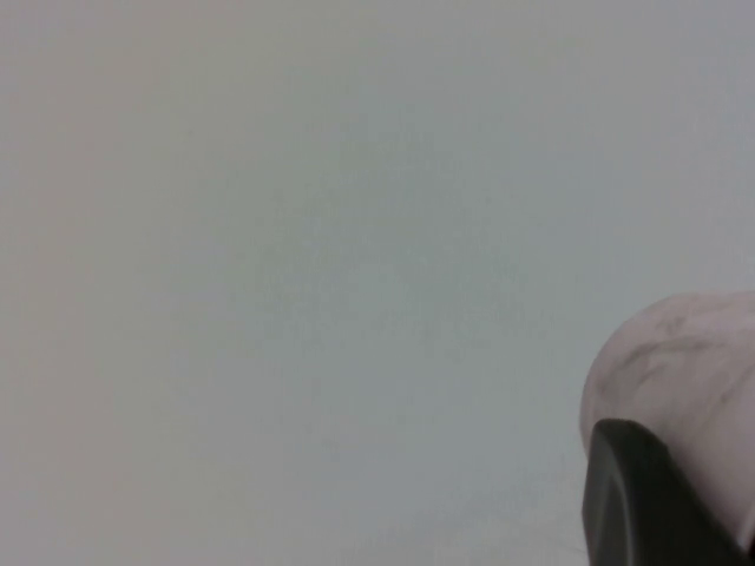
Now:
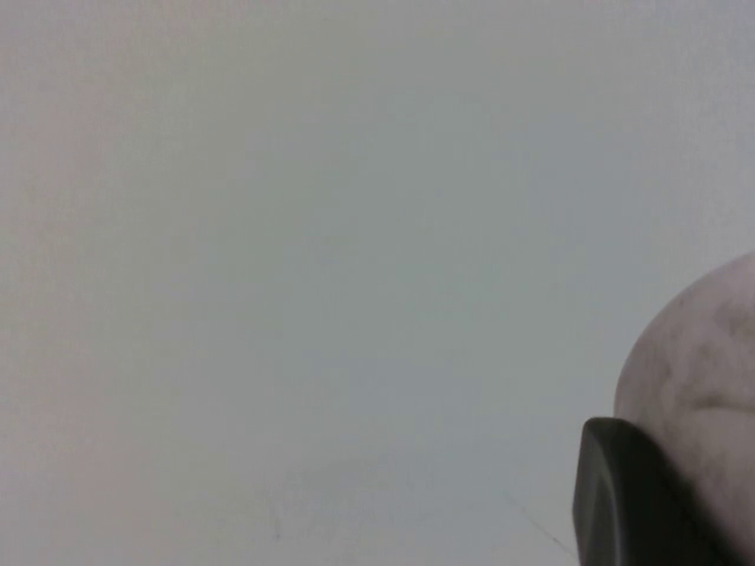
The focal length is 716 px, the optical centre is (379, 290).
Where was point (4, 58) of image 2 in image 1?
out of view
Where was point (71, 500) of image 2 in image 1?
out of view
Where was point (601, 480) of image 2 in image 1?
on the gripper
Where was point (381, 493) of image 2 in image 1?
out of view
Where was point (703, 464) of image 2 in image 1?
on the gripper
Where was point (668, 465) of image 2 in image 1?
on the gripper
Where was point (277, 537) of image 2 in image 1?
out of view
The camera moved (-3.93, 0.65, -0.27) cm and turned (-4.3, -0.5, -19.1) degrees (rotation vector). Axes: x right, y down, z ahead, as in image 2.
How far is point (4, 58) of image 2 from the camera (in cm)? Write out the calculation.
Match in image 1: out of view, so can't triangulate
Estimated depth ≈ 32.9 cm
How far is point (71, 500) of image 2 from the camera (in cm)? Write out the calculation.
Match in image 1: out of view, so can't triangulate
Estimated depth ≈ 34.1 cm
